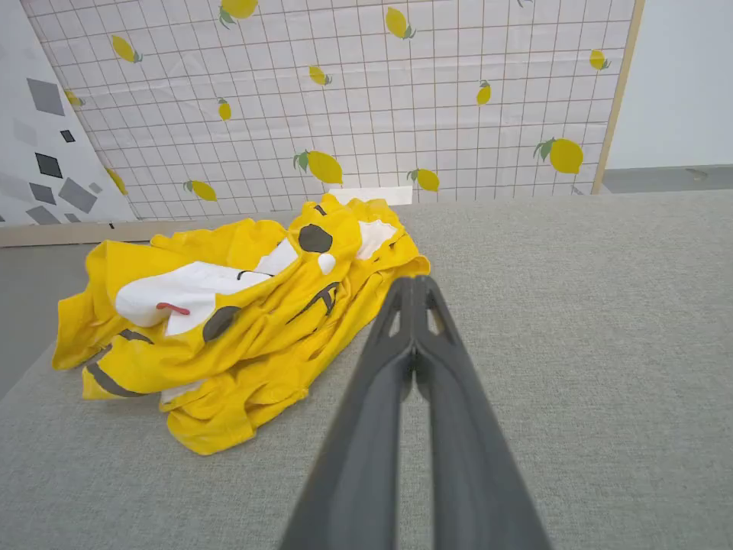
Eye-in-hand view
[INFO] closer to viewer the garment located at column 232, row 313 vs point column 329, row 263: The garment located at column 232, row 313.
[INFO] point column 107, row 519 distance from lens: 21.3 centimeters.
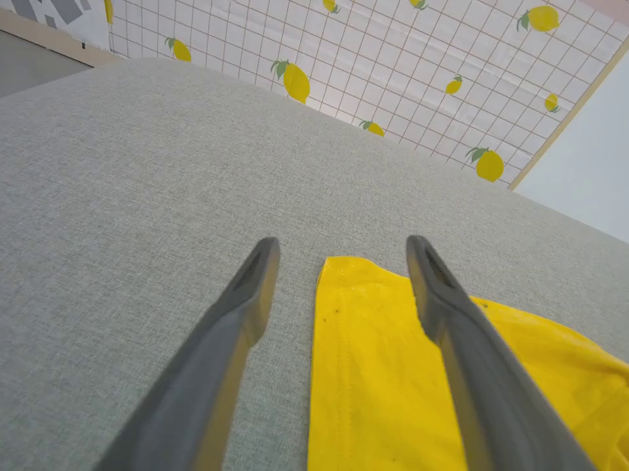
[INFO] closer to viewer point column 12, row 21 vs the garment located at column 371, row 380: The garment located at column 371, row 380.
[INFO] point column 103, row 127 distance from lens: 25.4 centimeters.
